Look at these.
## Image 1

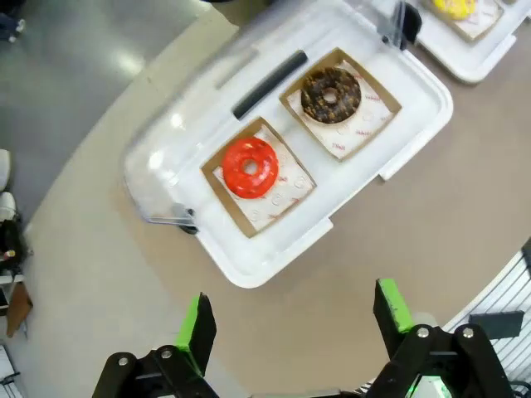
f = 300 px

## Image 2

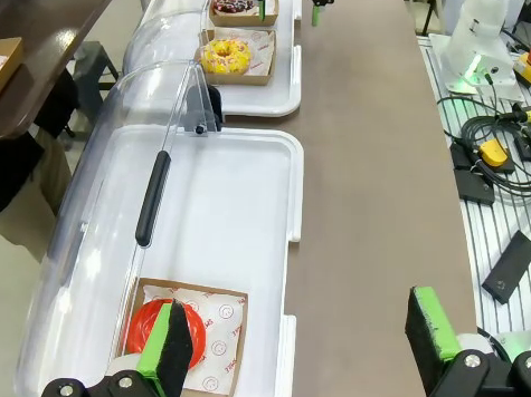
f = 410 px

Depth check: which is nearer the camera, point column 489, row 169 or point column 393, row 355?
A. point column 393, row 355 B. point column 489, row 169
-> A
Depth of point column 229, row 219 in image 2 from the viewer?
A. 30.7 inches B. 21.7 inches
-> B
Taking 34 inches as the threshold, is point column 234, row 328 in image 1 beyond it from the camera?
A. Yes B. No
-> B
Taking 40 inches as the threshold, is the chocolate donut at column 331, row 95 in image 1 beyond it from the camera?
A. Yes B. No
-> B
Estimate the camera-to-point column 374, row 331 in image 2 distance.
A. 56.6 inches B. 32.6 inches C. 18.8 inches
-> C
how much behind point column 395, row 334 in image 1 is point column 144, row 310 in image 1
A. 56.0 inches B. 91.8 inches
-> A
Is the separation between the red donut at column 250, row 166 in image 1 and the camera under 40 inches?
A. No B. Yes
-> B
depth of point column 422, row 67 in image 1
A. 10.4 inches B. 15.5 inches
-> B
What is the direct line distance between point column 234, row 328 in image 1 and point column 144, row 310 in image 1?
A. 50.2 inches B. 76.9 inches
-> A
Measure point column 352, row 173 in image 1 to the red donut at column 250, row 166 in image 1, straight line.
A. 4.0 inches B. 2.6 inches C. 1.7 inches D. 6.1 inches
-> D
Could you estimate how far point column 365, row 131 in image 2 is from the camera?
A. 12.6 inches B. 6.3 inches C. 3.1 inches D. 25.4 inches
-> D
